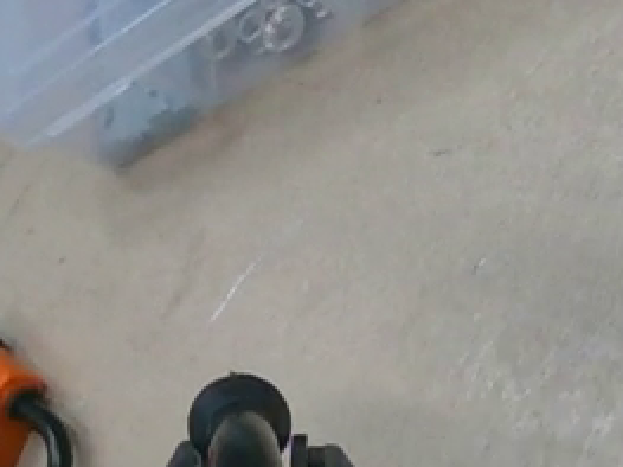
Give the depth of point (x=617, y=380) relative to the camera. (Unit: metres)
Point (x=617, y=380) sits about 0.191 metres away.

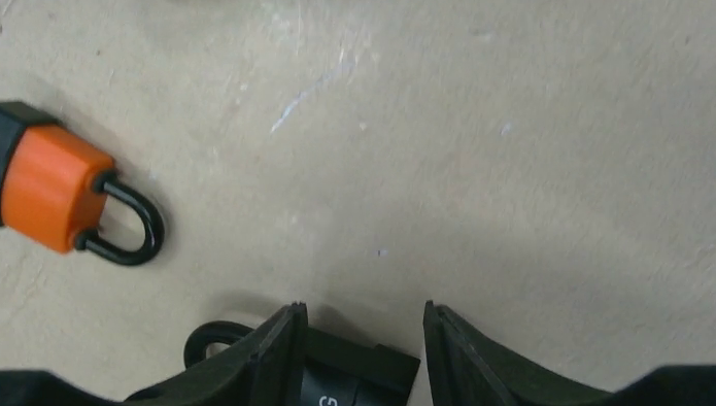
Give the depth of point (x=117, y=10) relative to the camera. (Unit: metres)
Point (x=117, y=10) sits about 0.160 metres away.

